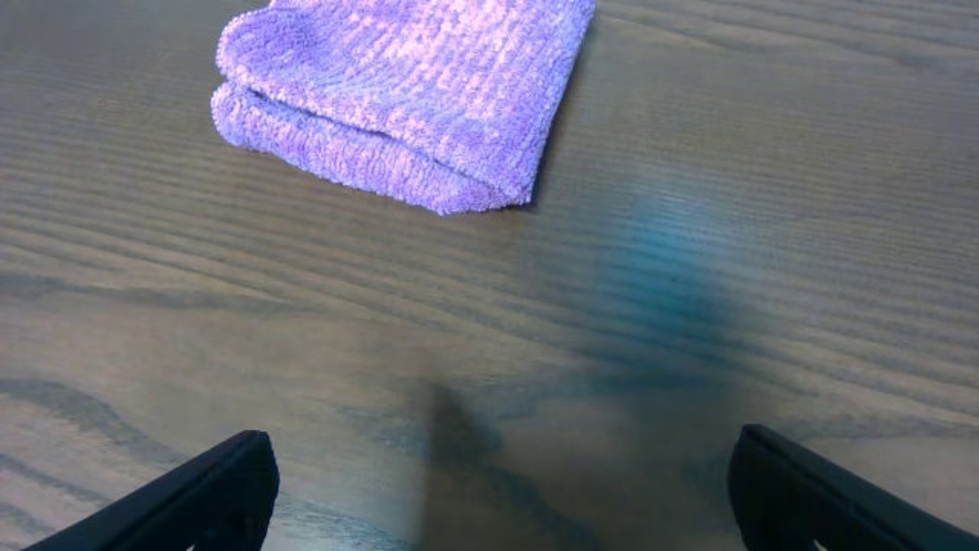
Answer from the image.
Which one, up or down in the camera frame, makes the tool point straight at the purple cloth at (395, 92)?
Up
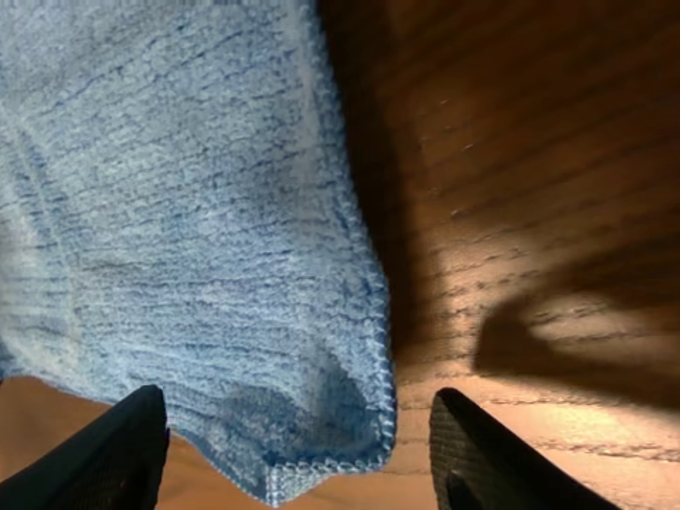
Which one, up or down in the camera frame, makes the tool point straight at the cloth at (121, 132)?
Up
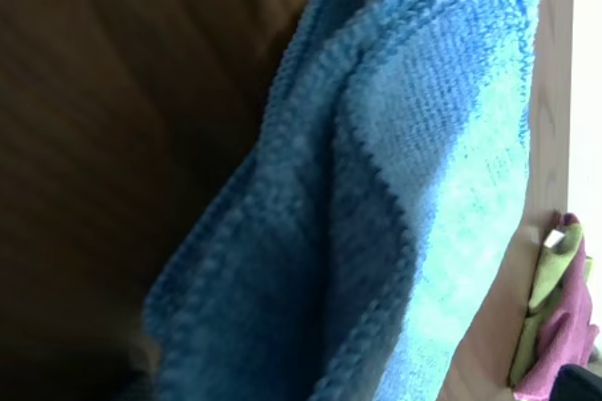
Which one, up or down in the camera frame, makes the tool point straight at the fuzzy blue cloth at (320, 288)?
Up
